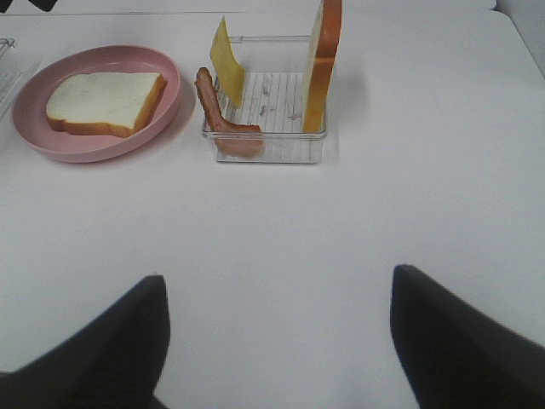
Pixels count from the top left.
The bread @ (97, 102) is approximately 13.1 cm in width.
The depth of the yellow cheese slice @ (230, 72) is 53.1 cm.
